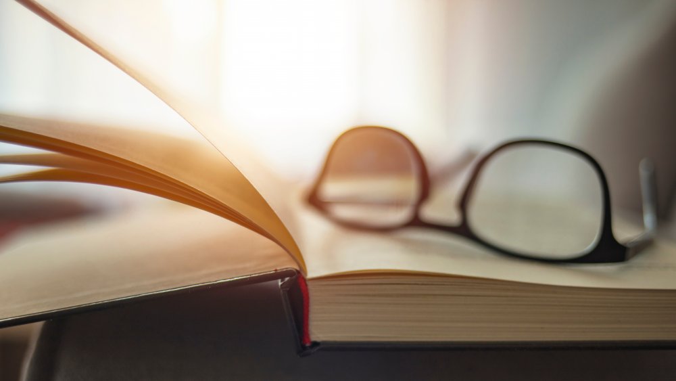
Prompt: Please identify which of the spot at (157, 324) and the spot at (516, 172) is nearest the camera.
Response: The spot at (157, 324).

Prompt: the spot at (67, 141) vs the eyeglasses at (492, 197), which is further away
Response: The eyeglasses at (492, 197).

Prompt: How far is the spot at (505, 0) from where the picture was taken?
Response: Roughly 301 millimeters.

